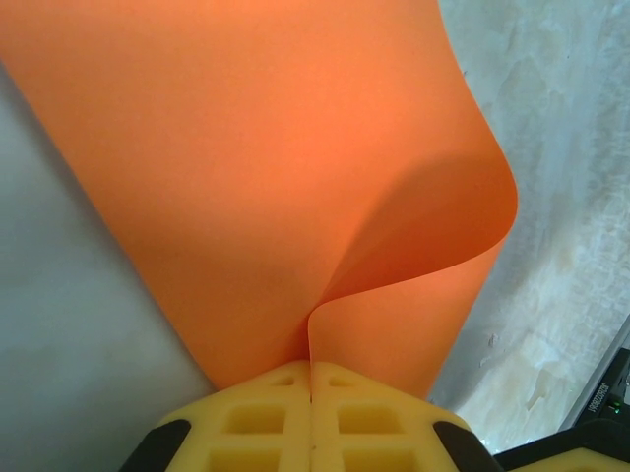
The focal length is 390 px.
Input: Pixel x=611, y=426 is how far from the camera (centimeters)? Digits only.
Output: 9.4
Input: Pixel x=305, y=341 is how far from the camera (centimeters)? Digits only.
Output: 9.3
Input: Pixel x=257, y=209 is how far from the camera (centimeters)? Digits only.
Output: 7.7
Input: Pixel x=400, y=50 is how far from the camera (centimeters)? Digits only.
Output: 9.5
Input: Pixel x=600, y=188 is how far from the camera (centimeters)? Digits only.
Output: 23.9
